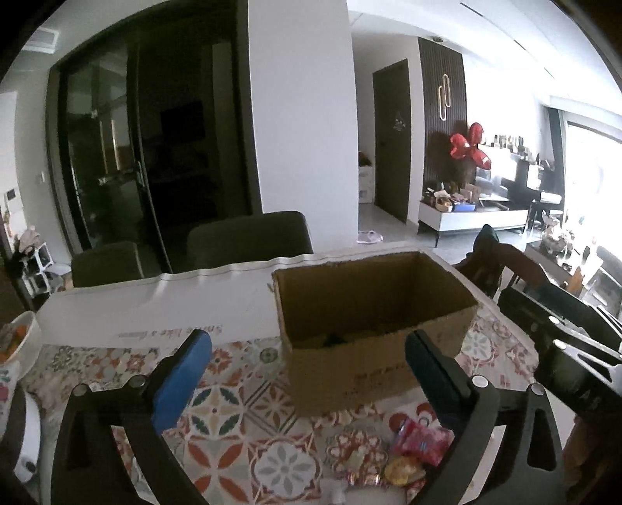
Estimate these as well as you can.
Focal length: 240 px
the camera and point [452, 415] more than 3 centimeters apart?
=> yes
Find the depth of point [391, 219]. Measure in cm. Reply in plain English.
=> Point [391, 219] appears at a camera distance of 300.2 centimeters.
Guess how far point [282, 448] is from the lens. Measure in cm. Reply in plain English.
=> Relative to the camera, point [282, 448] sits at a depth of 23.6 centimeters.
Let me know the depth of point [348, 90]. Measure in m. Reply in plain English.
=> The distance between the lens and point [348, 90] is 1.096 meters.
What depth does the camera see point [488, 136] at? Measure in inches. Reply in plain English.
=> Looking through the camera, point [488, 136] is about 80.0 inches away.
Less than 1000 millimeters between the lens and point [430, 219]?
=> no
